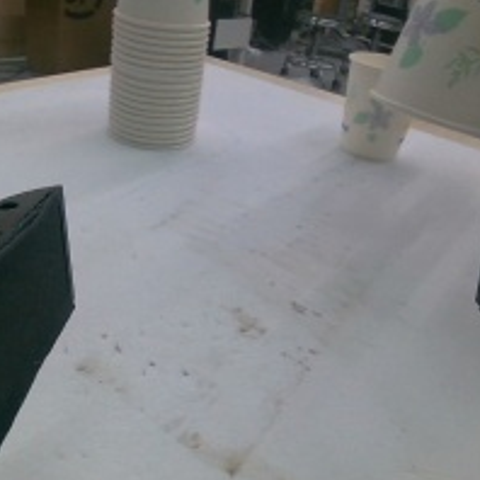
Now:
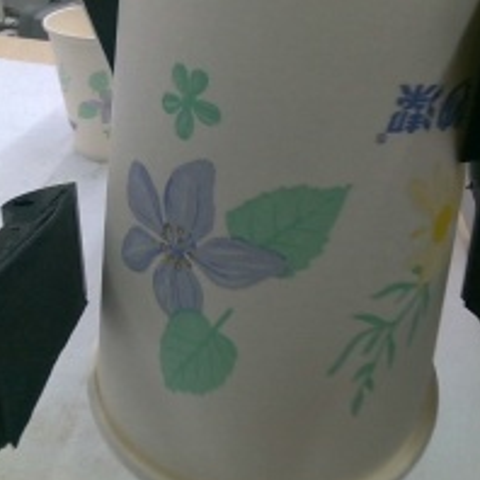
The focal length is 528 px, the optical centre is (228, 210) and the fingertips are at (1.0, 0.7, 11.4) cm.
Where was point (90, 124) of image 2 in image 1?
[359, 128]
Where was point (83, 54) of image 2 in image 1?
[369, 78]
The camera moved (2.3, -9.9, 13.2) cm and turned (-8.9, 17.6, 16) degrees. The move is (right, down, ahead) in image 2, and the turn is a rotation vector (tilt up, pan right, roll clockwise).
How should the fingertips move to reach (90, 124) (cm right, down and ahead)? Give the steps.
Same point in image 1: (359, 128)
Lens distortion: small
Corrected for the turn = (359, 128) rotated by (8.9, -17.6, -16) degrees = (158, 33)
Shift in y = 33 - 124 = -91 px
Pixels from centre = 33 - 210 = -177 px
Depth = (focal length * move down - pixels from centre * move ahead) / shift = (528 * (-9.9) - (-177) * 13.2) / (-91) = (-5227.2 - (-2336.4)) / (-91) = -2890.8 / (-91) = 31.8 cm
Right of the camera = (x - centre x) * depth / focal length = (90 - 228) * 31.8 / 528 = -8.3 cm
Down from the camera = (y - centre y) * depth / focal length = (124 - 210) * 31.8 / 528 = -5.2 cm
Offset = (right, down, depth) - fingertips = (-8.3, -5.2, 31.8) - (1.0, 0.7, 11.4) = (-9.3, -5.9, 20.4) cm
Would the fingertips close on that exact spot? no
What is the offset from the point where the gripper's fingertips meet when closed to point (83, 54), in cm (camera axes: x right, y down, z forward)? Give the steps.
Same point in image 1: (369, 78)
Lens distortion: small
Corrected for the turn = (369, 78) rotated by (8.9, -17.6, -16) degrees = (154, -21)
Shift in y = -21 - 54 = -75 px
Pixels from centre = -21 - 210 = -231 px
Depth = (focal length * move down - pixels from centre * move ahead) / shift = (528 * (-9.9) - (-231) * 13.2) / (-75) = (-5227.2 - (-3049.2)) / (-75) = -2178 / (-75) = 29.0 cm
Right of the camera = (x - centre x) * depth / focal length = (83 - 228) * 29.0 / 528 = -8.0 cm
Down from the camera = (y - centre y) * depth / focal length = (54 - 210) * 29.0 / 528 = -8.6 cm
Offset = (right, down, depth) - fingertips = (-8.0, -8.6, 29.0) - (1.0, 0.7, 11.4) = (-9.0, -9.3, 17.6) cm
Would the fingertips close on that exact spot? no
